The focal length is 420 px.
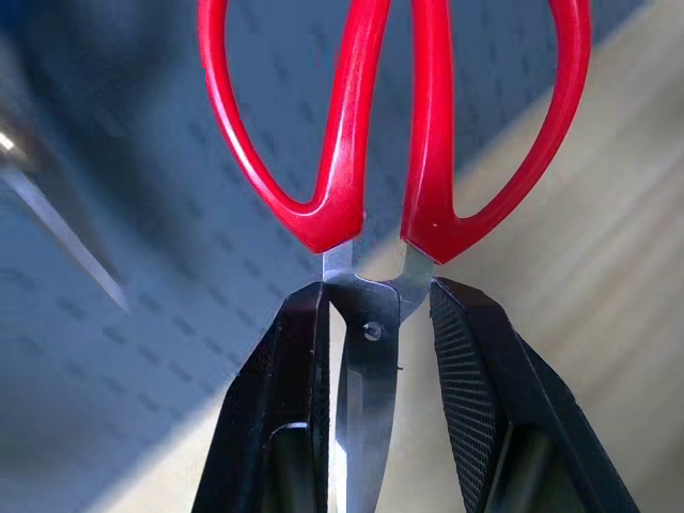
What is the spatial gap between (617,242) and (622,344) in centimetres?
6.0

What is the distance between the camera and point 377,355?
0.319 ft

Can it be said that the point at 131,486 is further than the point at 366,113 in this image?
Yes

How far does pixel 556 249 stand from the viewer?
23.6cm

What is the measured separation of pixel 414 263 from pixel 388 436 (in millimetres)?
44

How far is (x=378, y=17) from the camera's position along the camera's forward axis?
75 millimetres

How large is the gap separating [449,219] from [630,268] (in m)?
0.175

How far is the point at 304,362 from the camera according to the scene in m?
0.070

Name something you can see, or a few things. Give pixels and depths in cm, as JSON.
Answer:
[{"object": "red-handled scissors", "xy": [430, 162], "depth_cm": 8.3}]

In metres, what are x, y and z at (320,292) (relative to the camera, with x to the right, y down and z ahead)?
(-0.004, 0.007, 0.088)

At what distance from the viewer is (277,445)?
6.1 cm

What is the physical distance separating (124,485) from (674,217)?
1.164ft

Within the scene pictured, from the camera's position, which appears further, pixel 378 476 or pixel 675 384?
pixel 675 384

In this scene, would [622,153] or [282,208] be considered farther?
[622,153]

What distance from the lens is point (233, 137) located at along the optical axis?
0.287ft

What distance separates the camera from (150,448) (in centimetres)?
26.9

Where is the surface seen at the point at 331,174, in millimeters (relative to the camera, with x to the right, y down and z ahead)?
(-2, -16, 83)

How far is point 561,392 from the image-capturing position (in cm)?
6.4
